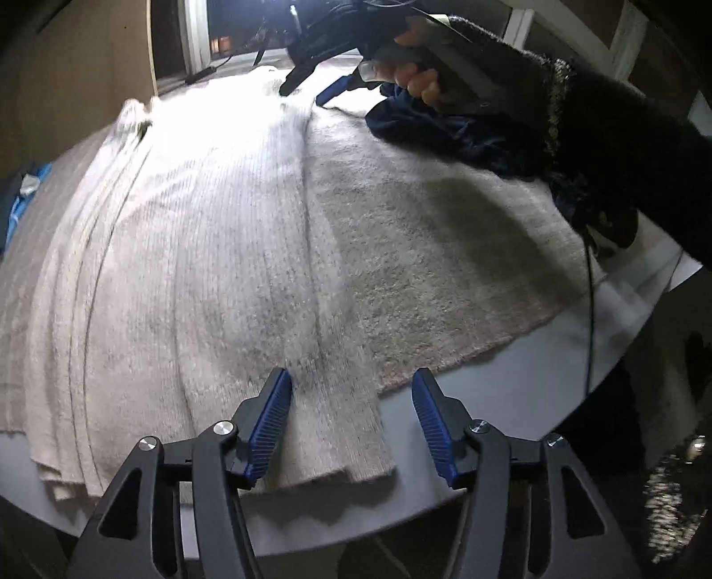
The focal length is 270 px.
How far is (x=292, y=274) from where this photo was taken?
16.0cm

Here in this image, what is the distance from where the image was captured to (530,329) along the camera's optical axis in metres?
0.18

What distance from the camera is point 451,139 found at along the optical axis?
8.98 inches

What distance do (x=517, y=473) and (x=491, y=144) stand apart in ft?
0.96

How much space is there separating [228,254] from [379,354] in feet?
0.37

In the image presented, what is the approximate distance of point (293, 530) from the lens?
11.2 cm

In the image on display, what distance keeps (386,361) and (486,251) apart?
0.402 feet

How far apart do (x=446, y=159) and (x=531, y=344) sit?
19.2cm

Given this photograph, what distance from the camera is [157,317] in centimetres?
14.5

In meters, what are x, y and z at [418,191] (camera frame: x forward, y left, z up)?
(0.216, -0.057, 0.092)

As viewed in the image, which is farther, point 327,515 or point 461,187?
point 461,187

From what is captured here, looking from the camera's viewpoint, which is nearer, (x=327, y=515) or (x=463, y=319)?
(x=327, y=515)

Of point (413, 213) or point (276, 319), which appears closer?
point (276, 319)

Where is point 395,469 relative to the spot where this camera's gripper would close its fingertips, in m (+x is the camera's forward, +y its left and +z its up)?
(0.003, -0.025, -0.062)

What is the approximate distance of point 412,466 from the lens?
0.443ft

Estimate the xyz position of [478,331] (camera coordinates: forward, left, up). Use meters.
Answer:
(0.172, -0.086, -0.021)

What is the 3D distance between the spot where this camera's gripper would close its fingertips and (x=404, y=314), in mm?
58

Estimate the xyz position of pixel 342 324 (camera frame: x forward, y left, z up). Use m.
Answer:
(0.159, 0.005, -0.014)

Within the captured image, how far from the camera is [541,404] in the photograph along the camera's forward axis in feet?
0.52

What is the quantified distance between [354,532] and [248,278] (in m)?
0.16

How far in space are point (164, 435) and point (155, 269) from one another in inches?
4.47

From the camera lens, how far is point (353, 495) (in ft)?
0.41

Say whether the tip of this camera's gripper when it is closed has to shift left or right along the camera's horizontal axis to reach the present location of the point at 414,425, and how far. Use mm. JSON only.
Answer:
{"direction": "right", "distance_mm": 37}

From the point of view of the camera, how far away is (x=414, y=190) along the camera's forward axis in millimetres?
216

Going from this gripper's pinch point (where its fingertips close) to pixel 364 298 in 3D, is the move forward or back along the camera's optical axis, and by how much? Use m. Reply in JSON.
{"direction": "forward", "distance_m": 0.040}
